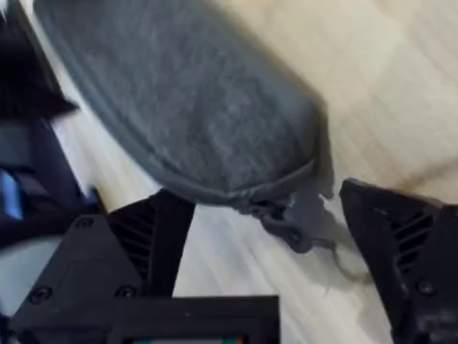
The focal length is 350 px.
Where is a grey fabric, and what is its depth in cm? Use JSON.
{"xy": [210, 118], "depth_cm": 19.0}
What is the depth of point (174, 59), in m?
0.20
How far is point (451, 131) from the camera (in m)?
0.16
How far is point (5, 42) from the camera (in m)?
0.47
